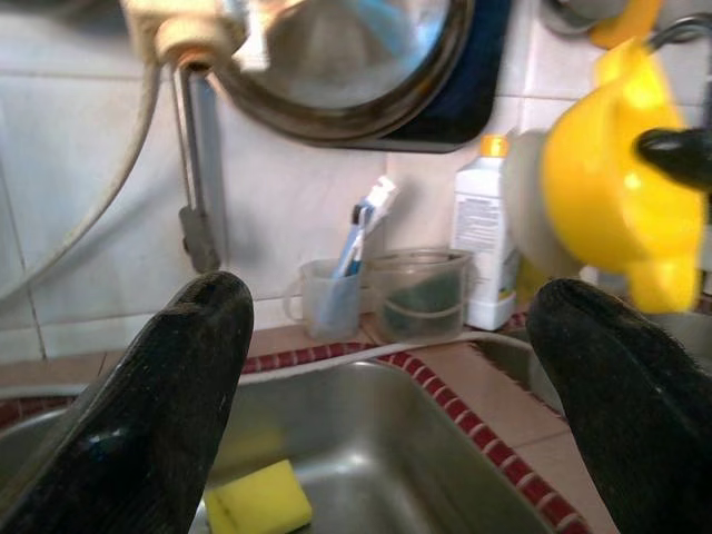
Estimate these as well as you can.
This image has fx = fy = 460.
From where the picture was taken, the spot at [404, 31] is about 410 millimetres away.
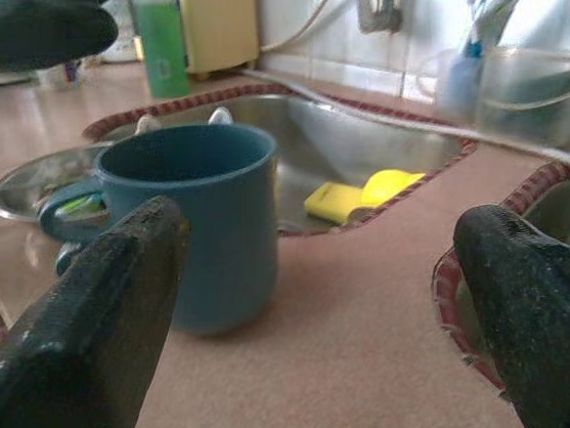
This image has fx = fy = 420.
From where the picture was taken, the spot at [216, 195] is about 166 millimetres away.
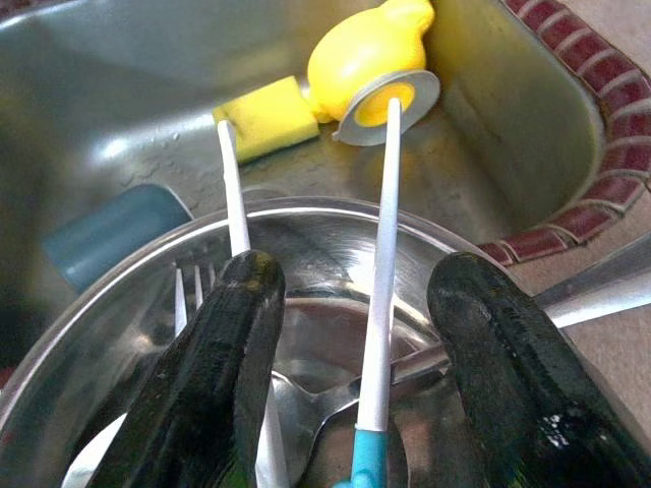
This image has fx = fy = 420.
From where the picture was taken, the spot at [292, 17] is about 367 millimetres away.
